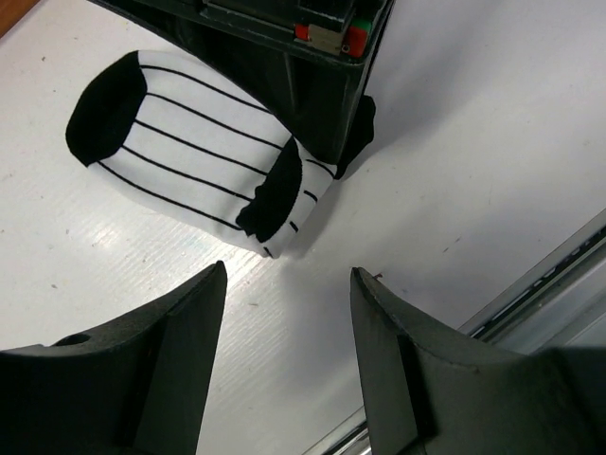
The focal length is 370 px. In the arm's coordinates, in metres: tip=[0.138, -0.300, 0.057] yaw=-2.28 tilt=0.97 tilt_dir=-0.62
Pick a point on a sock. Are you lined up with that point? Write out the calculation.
Sock: at (167, 130)
Going straight down, the gripper lands at: (303, 271)
Offset right in the picture ≈ -0.082 m
Offset up in the picture ≈ 0.080 m
Picture right, in the arm's axes = (cos(yaw), sin(yaw)) = (cos(-2.28), sin(-2.28)) = (-0.651, -0.759)
Picture up, in the arm's axes = (-sin(yaw), cos(yaw)) = (0.759, -0.651)
Move = offset right × picture right + offset up × picture up = -0.082 × (-0.651, -0.759) + 0.080 × (0.759, -0.651) = (0.114, 0.010) m
Target = tip + move = (0.138, -0.300) + (0.114, 0.010) = (0.252, -0.290) m
Length of the move = √(0.114² + 0.010²) = 0.114 m
Lined up (within 0.02 m)? 0.114 ≥ 0.02, so no
